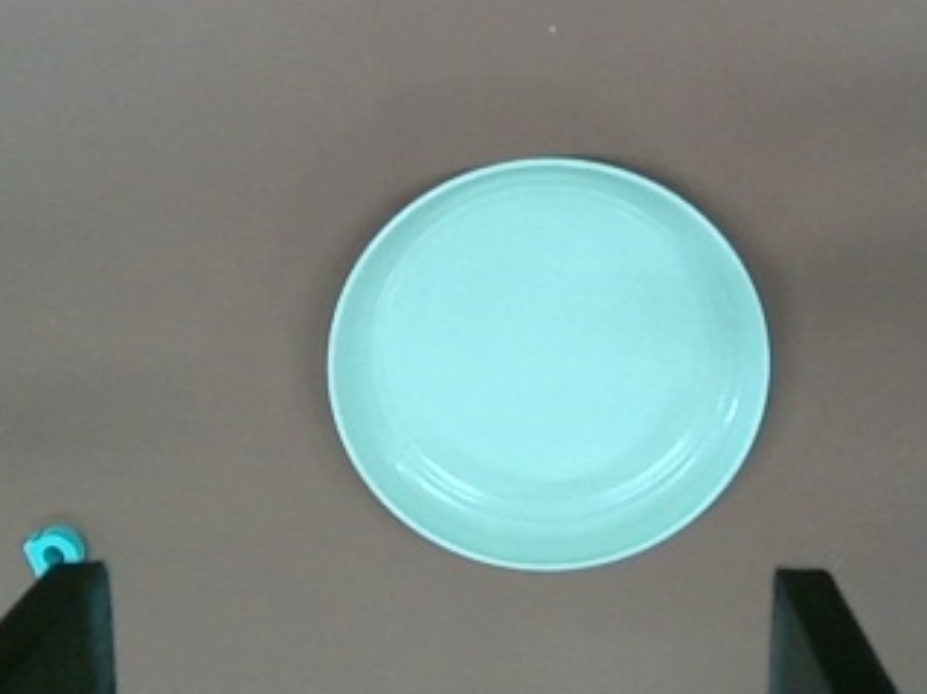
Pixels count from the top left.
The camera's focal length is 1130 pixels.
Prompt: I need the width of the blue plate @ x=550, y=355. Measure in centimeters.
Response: 19.7 cm.

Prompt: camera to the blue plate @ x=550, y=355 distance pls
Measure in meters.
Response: 0.525 m.

